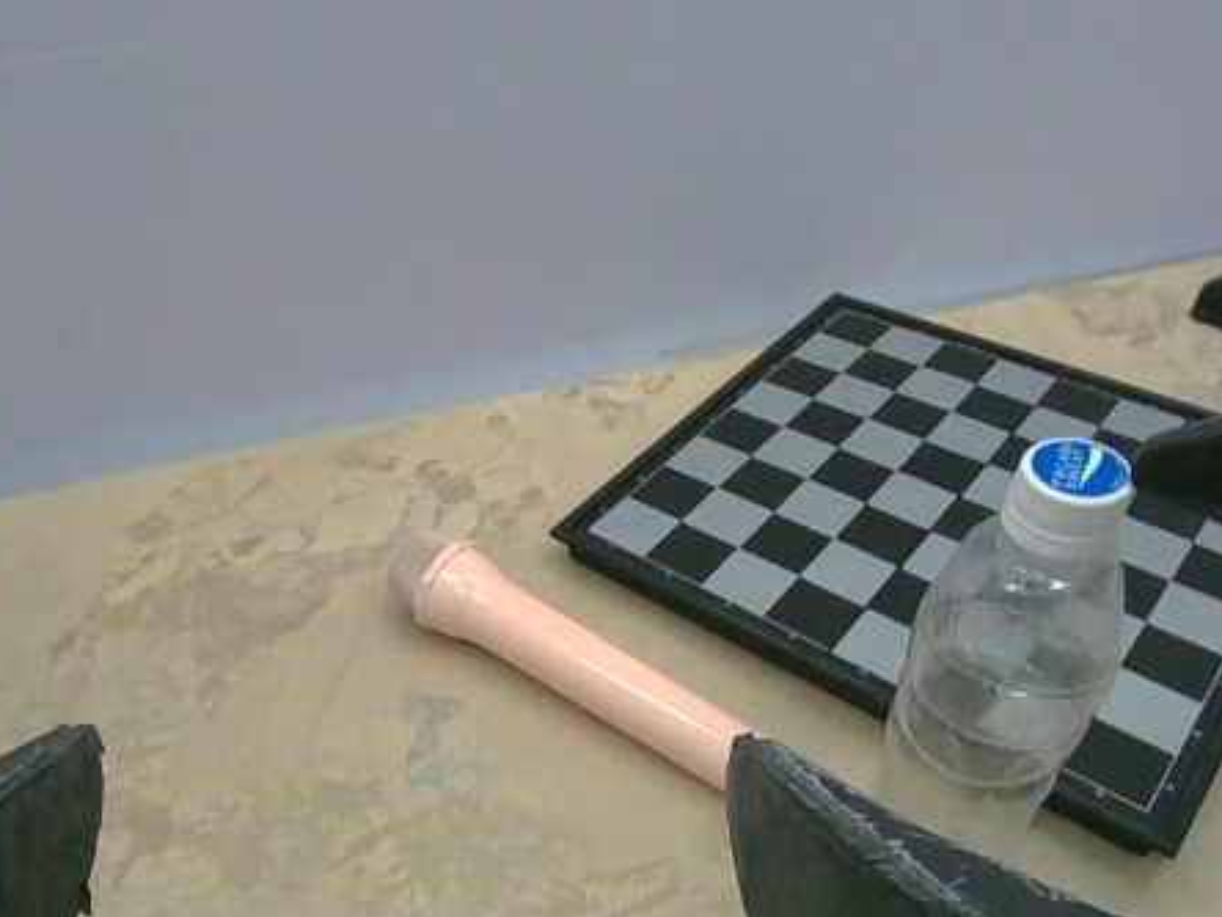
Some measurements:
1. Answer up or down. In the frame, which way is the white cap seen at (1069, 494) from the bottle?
Up
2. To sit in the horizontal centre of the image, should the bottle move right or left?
Left
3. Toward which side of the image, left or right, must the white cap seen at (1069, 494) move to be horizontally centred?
Left
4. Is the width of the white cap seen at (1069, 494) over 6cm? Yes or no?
No
